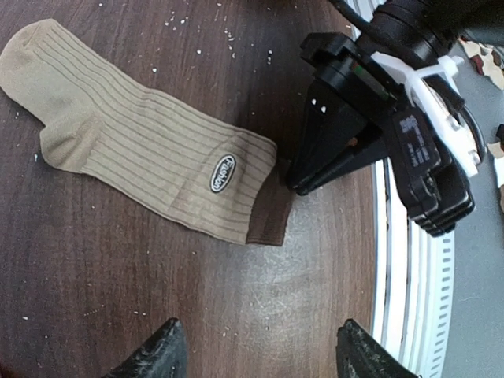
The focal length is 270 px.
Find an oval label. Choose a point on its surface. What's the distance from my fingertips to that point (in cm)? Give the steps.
Where the fingertips would meet: at (261, 334), depth ≈ 9.3 cm
Oval label: at (224, 168), depth ≈ 19.1 cm
Ahead = object depth - fingertip depth = 19.1 - 9.3 = 9.8 cm
Right of the fingertips ≈ -2.6 cm
Down from the fingertips ≈ -7.3 cm
Straight-line distance = √(ahead² + right² + down²) = √(9.8² + (-2.6)² + (-7.3)²) = 12.5 cm
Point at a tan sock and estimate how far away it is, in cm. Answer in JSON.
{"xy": [194, 168], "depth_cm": 18.4}
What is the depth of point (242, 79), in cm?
20.7
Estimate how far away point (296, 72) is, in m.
0.225
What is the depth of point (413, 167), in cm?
8.5
